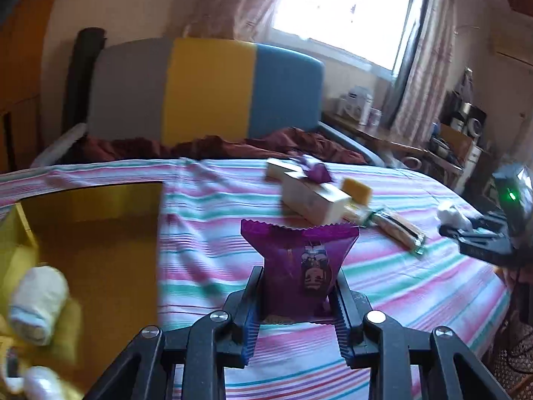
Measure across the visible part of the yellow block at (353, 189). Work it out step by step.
True span ≈ 6.1 cm
Edges: (341, 184), (370, 198)
Span in pixels = √((370 − 341)² + (198 − 184)²) = 32 px
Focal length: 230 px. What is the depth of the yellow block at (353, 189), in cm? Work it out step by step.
Depth = focal length × true span / span in pixels = 230 × 6.1 / 32 = 43.8 cm
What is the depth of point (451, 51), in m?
1.23
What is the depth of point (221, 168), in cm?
44.3
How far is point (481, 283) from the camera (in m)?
0.30
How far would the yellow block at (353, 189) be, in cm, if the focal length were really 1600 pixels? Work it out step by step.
Depth = focal length × true span / span in pixels = 1600 × 6.1 / 32 = 305.0 cm
